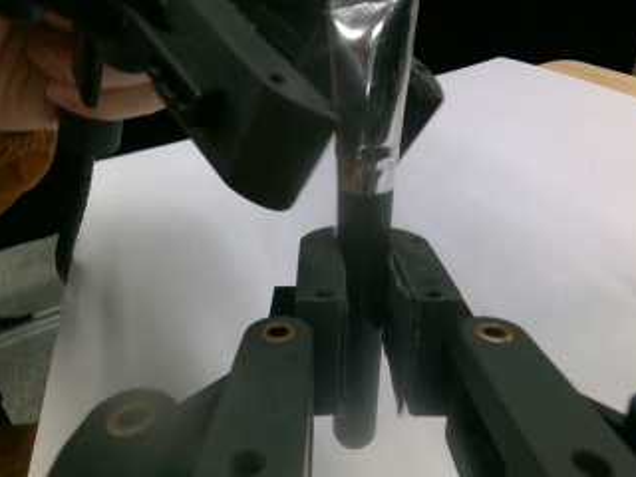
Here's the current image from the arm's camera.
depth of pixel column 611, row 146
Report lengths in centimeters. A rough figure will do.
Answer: 33 centimeters
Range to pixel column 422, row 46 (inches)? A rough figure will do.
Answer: 33 inches
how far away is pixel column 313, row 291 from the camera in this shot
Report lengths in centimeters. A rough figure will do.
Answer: 7 centimeters
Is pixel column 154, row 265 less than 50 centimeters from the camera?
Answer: yep
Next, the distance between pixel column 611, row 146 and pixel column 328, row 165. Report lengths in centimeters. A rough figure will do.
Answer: 22 centimeters
